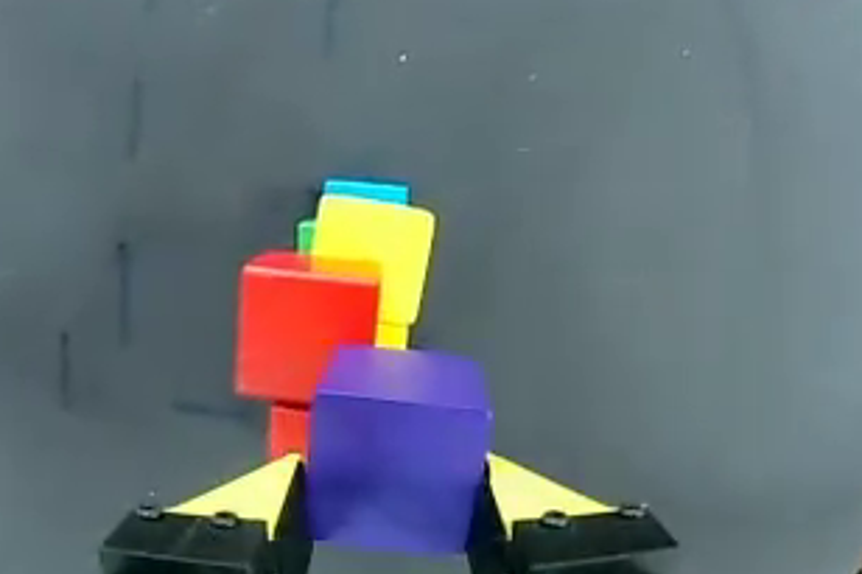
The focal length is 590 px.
Question: Guess how far the yellow cubes at (382, 250) is from the lens.
Answer: 0.154 m.

Question: How long would a straight line from the purple cube at (396, 438) to the red cubes at (309, 326) be?
Answer: 0.037 m.

Question: Depth reading at the red cubes at (309, 326)?
Answer: 0.125 m.

Question: Estimate how far from the lens the purple cube is.
Answer: 0.096 m.

Question: The red cubes at (309, 326) less wide than 0.07 m? Return a boolean.
Answer: True

